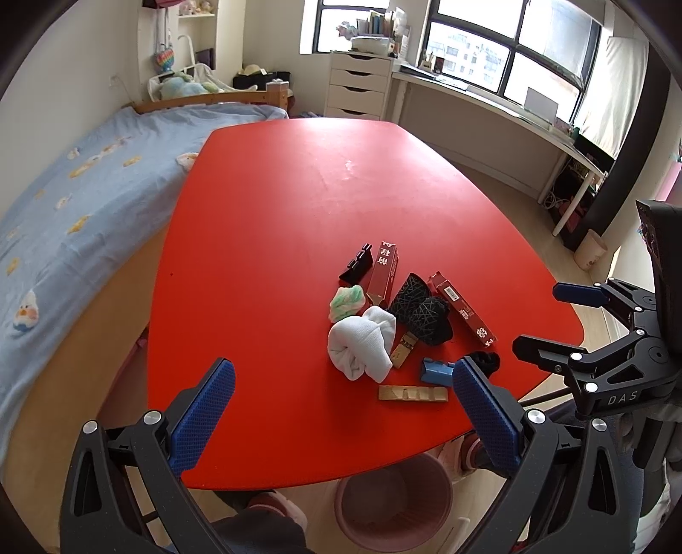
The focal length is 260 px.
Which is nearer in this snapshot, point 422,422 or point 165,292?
point 422,422

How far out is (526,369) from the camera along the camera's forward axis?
0.694ft

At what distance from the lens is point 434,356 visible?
21.6cm

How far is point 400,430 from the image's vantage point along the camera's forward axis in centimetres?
17.3

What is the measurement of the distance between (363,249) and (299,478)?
0.21 meters

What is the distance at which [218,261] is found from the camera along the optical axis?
0.26 m

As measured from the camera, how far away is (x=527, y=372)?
0.688ft

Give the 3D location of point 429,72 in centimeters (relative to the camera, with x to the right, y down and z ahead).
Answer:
(60.1, -151.7, 130.4)

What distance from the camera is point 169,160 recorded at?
1.656 feet

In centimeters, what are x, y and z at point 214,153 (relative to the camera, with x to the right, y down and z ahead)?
(-25.8, -27.0, 42.7)

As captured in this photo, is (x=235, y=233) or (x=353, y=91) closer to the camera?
(x=235, y=233)

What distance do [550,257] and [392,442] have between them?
5.224 ft

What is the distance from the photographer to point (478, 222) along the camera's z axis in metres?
0.36

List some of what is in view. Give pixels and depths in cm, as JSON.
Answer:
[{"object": "green-white ball", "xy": [346, 301], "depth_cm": 22.2}]

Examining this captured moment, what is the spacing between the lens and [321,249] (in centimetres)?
28.3

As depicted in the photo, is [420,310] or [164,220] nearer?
[420,310]

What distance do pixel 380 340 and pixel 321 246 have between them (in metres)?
0.14

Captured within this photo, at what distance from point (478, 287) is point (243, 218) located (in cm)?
29.5
